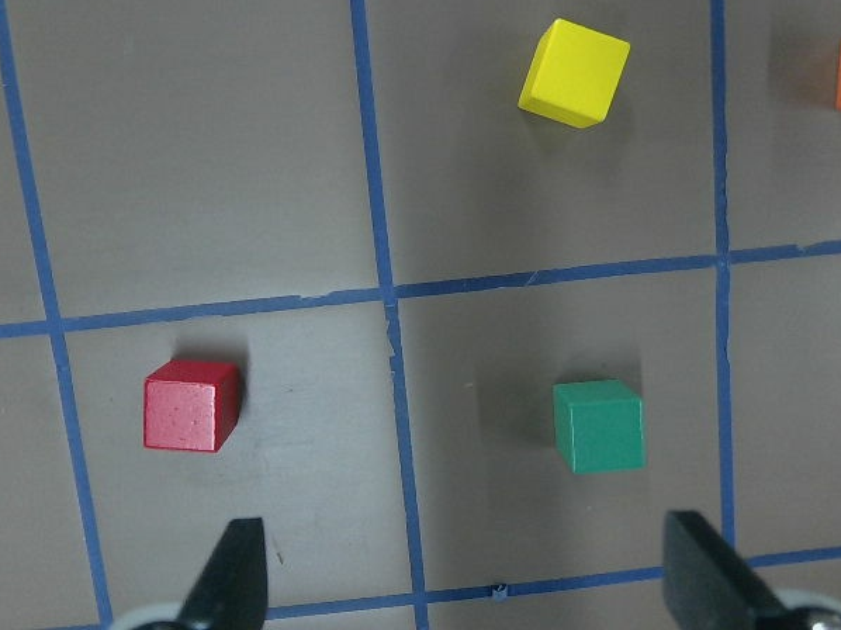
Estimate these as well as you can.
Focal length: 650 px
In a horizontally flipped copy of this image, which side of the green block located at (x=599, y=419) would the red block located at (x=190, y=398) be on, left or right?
Right
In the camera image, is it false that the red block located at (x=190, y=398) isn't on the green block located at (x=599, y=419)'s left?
Yes
